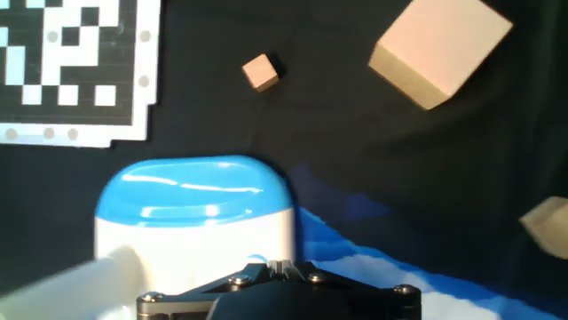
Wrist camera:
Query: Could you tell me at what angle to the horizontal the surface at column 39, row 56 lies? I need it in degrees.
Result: 0 degrees.
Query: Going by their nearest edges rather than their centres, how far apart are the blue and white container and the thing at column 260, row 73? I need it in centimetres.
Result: 5.3 cm.
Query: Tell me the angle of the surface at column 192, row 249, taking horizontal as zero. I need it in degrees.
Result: 3 degrees.
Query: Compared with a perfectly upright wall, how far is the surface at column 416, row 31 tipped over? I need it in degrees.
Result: 90 degrees.
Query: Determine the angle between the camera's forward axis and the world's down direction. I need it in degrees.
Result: 7 degrees.
